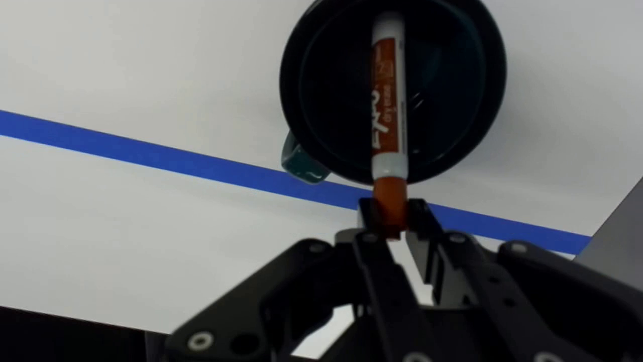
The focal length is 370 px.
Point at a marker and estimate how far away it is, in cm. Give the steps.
Position in the image: (389, 165)
Opposite edges: (372, 125), (406, 125)
Apparent span = 406 - 372 = 34 px
Actual span ≈ 1.6 cm
Distance = focal length × actual span / apparent span = 370 × 1.6 / 34 = 17.4 cm
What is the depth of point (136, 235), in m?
0.35
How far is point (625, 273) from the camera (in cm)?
35.3
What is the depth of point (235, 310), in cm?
9.2
